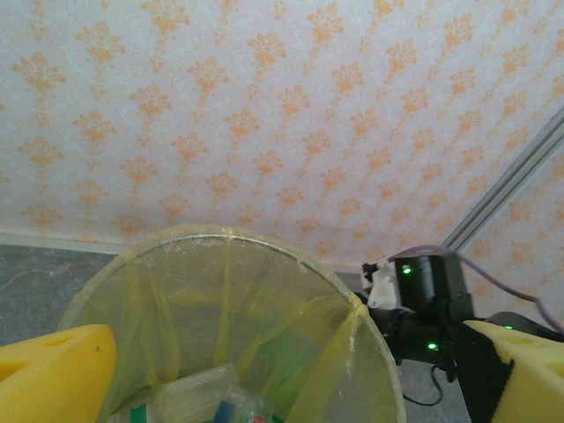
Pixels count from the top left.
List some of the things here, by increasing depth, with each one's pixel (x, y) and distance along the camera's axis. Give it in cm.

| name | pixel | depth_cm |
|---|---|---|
| yellow plastic bag | [185, 300] | 37.4 |
| clear plastic bottle | [195, 398] | 42.8 |

